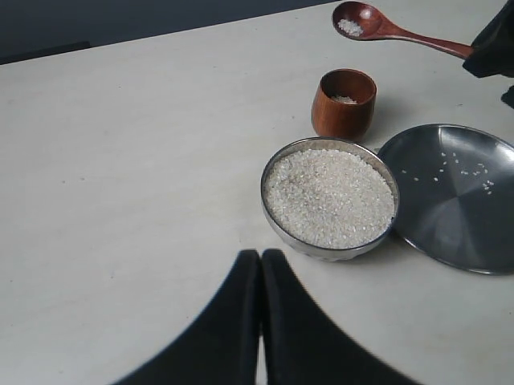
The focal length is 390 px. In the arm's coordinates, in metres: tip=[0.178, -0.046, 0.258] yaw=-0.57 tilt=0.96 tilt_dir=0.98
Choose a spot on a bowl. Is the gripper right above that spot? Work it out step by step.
Bowl: at (311, 143)
Spot straight below the gripper: below the image
Offset right in the image: about 0.067 m
Offset up in the image: about 0.238 m
Image right, in the arm's axes = (cos(yaw), sin(yaw)) = (cos(-0.57), sin(-0.57)) = (0.842, -0.540)
Image up, in the arm's axes = (-sin(yaw), cos(yaw)) = (0.540, 0.842)
Move = offset right * image right + offset up * image up = 0.067 * (0.842, -0.540) + 0.238 * (0.540, 0.842) = (0.185, 0.164) m
New position = tip + move = (0.178, -0.046) + (0.185, 0.164) = (0.363, 0.118) m
Length of the move = sqrt(0.185^2 + 0.164^2) = 0.247 m
Lined up (within 0.02 m)? 0.247 >= 0.02, so no
